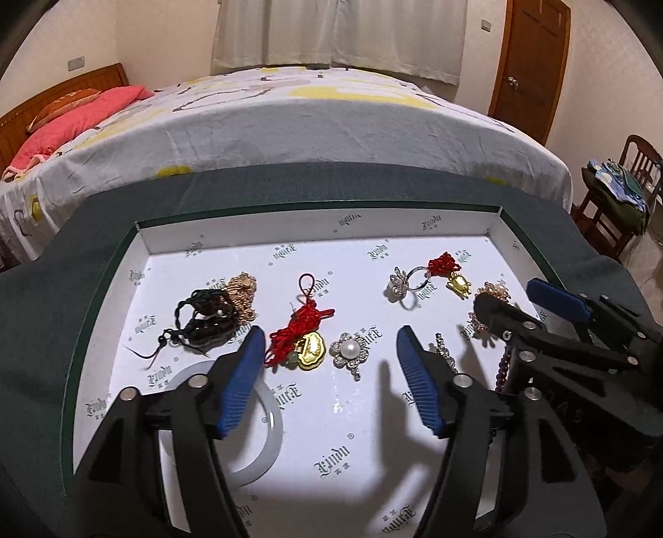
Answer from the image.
The true width of the gold pendant at 309,346 is 1.5 cm.
The straight-line distance between the bedsheet at 268,114 and the gold pendant at 309,346 is 33.8 cm.
From the viewpoint of this photo, the bedsheet at 268,114 is 32.1 cm away.
